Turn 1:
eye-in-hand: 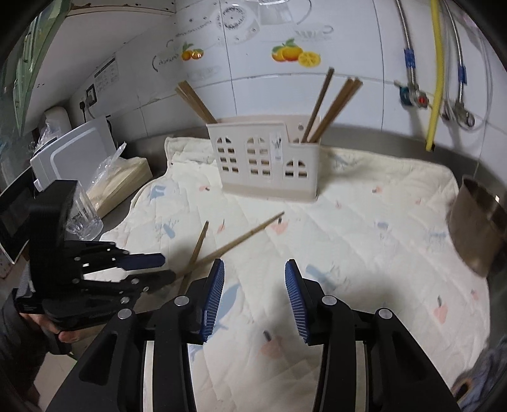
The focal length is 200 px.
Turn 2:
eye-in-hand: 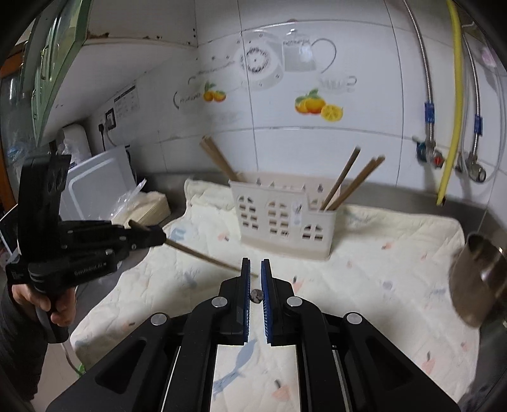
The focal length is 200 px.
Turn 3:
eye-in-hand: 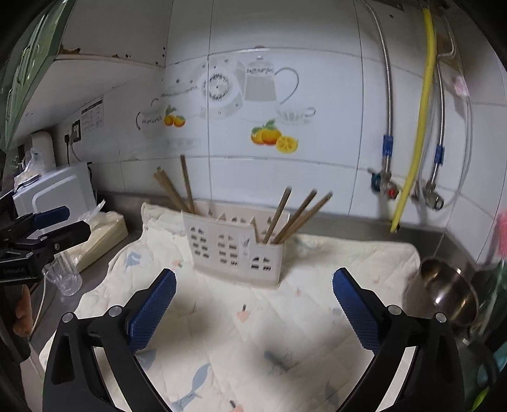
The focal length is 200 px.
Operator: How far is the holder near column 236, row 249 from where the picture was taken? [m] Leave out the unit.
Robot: 0.337
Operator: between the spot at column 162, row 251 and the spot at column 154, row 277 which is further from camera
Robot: spot at column 162, row 251
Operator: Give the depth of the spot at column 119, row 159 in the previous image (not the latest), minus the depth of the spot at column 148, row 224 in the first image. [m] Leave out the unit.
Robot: 0.163
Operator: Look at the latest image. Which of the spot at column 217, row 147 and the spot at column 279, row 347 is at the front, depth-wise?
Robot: spot at column 279, row 347
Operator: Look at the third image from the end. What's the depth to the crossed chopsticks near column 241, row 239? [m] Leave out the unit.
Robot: 0.281
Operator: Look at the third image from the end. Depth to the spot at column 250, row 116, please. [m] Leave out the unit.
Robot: 0.332
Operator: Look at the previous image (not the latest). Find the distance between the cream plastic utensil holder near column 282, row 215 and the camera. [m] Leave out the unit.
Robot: 0.329
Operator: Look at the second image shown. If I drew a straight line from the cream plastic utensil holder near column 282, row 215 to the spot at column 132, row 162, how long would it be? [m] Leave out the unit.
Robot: 0.657
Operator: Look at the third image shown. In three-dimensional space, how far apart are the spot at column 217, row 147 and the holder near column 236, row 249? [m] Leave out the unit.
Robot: 0.231
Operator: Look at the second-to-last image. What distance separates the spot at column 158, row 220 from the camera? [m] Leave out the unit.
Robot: 0.544
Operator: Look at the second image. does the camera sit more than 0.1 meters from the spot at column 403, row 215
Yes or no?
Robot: Yes.
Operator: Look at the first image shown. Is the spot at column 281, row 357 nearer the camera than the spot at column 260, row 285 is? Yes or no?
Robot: Yes.
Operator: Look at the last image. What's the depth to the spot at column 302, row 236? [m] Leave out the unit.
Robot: 0.424
